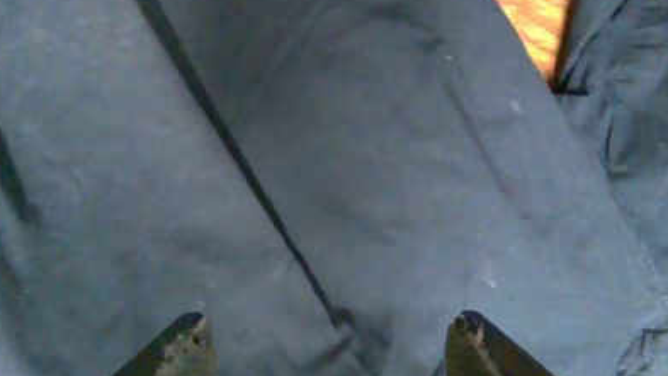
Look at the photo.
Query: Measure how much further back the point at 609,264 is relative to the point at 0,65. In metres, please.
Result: 0.051 m
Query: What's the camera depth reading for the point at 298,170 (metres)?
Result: 0.240 m
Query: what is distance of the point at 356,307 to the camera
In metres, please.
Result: 0.250 m
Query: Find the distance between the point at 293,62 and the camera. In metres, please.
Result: 0.231 m
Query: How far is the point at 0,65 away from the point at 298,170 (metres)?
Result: 0.122 m
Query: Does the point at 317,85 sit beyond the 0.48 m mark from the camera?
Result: No
